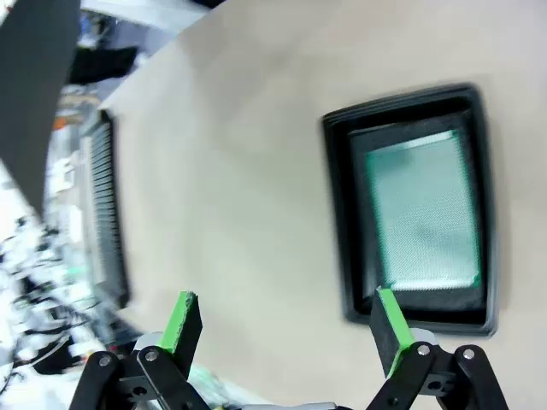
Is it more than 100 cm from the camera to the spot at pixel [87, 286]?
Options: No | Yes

Yes

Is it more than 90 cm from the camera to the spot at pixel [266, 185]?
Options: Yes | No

No

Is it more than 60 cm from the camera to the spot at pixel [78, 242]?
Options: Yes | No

Yes

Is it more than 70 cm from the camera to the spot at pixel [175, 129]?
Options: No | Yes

No

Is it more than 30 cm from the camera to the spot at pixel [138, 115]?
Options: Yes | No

Yes

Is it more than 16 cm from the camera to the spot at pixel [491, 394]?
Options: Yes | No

No

